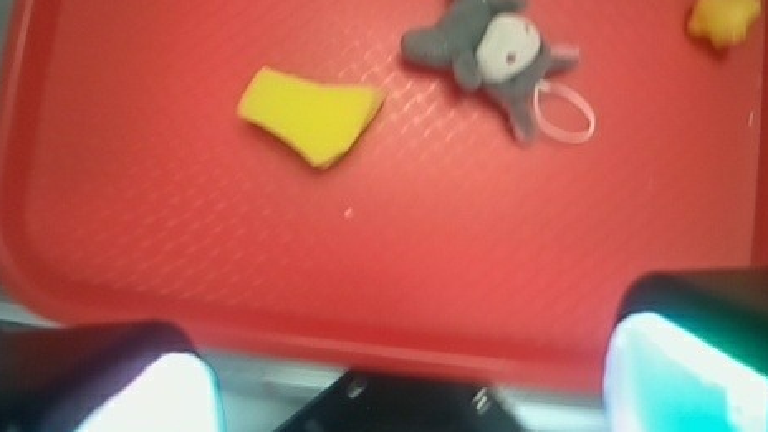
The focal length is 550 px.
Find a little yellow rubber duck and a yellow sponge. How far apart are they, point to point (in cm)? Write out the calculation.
Little yellow rubber duck: at (727, 10), depth ≈ 27.3 cm
Yellow sponge: at (318, 118), depth ≈ 26.5 cm
Offset across the image ≈ 21.5 cm
Depth offset = 27.3 − 26.5 = 0.8 cm
Straight-line distance = √(offset across the image² + depth offset²) = √(21.5² + 0.8²) = 21.5 cm
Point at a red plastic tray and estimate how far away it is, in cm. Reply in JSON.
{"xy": [462, 254], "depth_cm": 27.6}
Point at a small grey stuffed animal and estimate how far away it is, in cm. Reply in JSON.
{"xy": [490, 47], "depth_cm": 26.4}
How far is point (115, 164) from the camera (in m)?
0.271
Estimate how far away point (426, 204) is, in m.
0.277
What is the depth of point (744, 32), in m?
0.276
